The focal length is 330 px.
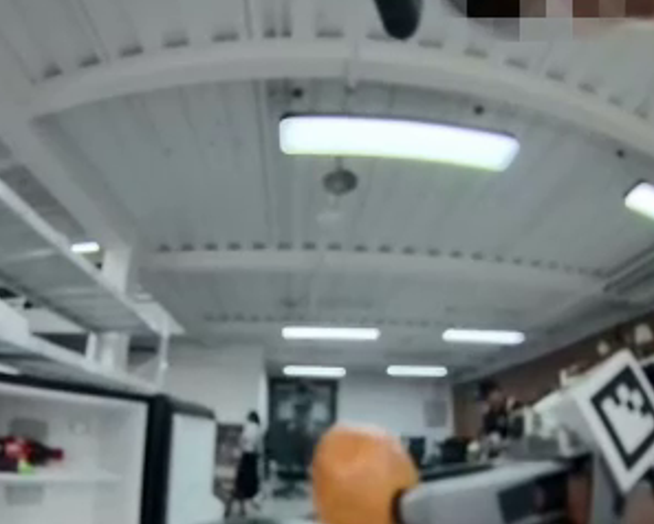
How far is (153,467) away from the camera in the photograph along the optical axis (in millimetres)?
487

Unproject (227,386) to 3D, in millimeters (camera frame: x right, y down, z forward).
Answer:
(-1501, 1898, 4709)

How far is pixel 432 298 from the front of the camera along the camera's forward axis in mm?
4237

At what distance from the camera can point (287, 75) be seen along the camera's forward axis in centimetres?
152.0

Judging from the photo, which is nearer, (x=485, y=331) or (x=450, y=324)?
(x=485, y=331)

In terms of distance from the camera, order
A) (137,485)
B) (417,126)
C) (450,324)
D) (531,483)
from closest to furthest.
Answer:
(531,483)
(137,485)
(417,126)
(450,324)

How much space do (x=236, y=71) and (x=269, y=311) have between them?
3442mm

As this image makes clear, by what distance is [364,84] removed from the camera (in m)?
1.801

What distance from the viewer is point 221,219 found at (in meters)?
2.744

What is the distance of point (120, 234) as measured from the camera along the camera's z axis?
235.8 cm

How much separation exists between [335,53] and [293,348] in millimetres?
4273

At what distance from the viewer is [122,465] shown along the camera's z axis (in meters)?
0.501

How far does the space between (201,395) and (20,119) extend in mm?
4427

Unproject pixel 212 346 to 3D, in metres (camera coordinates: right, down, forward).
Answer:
(-1.809, 1.315, 4.957)

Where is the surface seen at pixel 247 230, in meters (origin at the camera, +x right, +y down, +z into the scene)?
(-0.680, -0.296, 2.917)

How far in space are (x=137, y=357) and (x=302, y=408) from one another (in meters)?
2.917

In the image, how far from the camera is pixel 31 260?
1.119 meters

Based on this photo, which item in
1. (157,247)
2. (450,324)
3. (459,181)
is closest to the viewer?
(459,181)

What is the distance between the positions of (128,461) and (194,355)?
4806 millimetres

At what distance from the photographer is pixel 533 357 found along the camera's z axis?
17.449ft

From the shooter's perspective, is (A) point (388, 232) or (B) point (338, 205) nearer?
(B) point (338, 205)

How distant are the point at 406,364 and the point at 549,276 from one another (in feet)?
8.587

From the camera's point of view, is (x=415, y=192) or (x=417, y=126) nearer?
(x=417, y=126)
